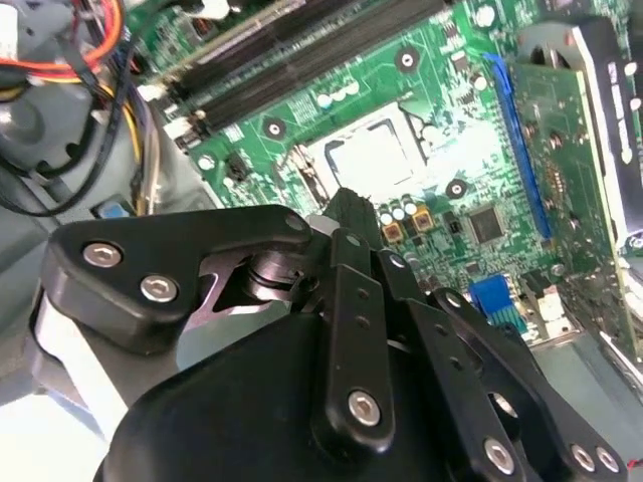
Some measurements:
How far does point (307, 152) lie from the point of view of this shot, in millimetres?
It's about 217 mm away.

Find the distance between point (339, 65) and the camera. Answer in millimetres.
I'd estimate 194 mm.

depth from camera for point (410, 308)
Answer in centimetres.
Depth: 9.8 cm.

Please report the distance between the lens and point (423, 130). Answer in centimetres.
Somewhere near 20.7 cm.

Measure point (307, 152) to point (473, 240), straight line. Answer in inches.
Roughly 4.5 in.

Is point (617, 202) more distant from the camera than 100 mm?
yep

